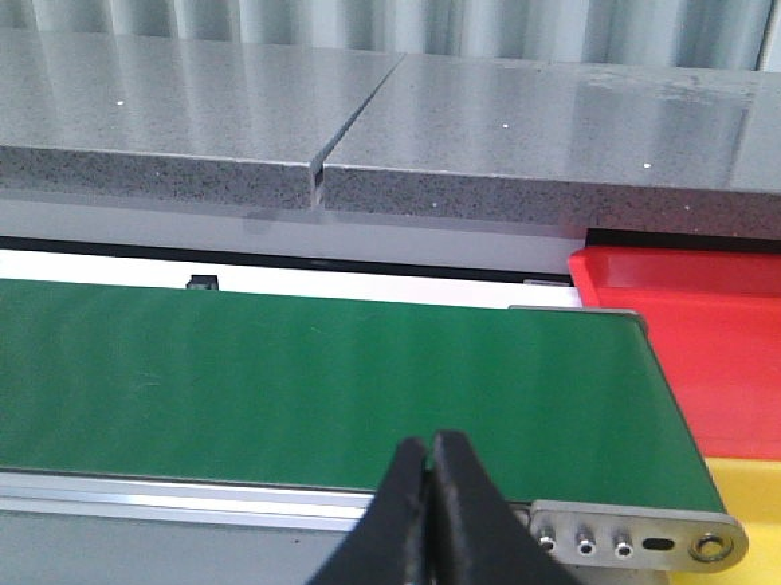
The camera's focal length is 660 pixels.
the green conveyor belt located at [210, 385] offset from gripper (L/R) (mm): left: 103
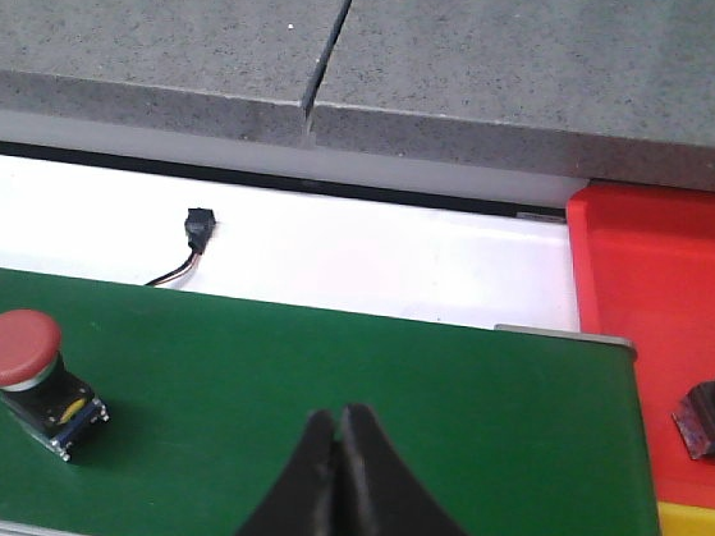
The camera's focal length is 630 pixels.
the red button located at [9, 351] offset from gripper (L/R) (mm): left: 140
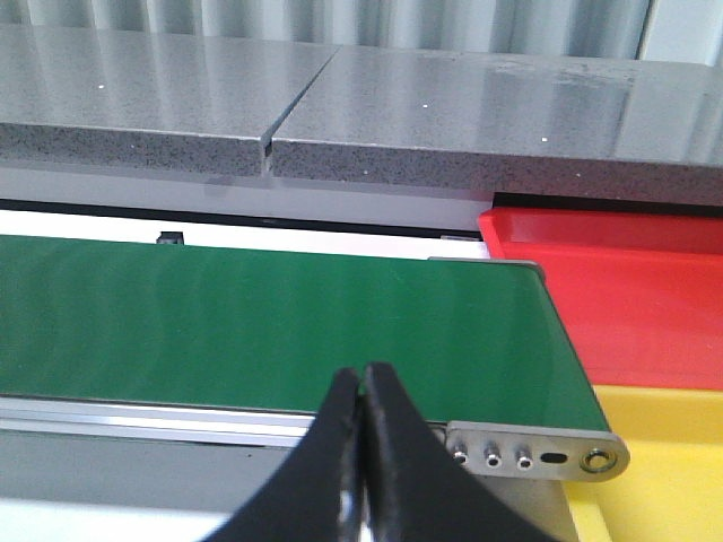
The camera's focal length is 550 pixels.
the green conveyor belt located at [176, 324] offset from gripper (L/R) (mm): left: 104
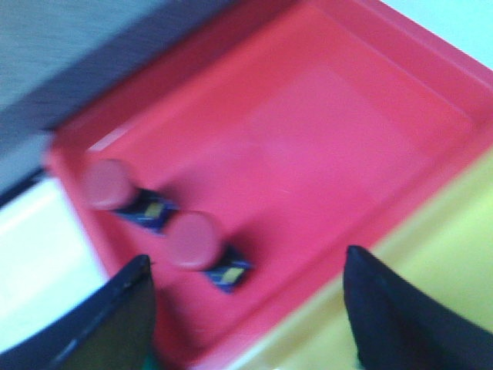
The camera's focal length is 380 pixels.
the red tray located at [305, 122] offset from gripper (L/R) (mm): right: 50
